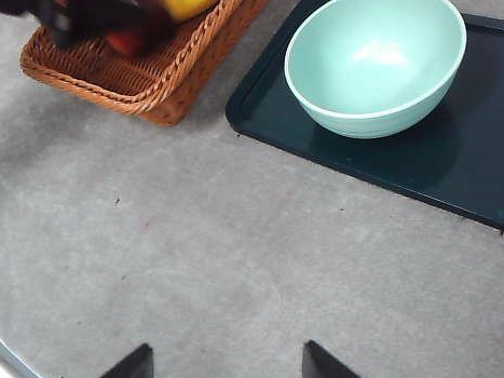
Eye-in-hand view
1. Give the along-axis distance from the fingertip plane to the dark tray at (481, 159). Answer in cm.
Around 22.8 centimeters
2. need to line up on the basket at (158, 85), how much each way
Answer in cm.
Left 5.4 centimeters, then up 4.7 centimeters
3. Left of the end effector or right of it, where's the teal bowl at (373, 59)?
Right
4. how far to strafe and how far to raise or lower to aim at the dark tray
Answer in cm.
Right 17.5 centimeters, then up 0.4 centimeters
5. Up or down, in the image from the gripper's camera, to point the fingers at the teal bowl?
Up
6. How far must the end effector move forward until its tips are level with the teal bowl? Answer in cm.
Around 31.2 centimeters
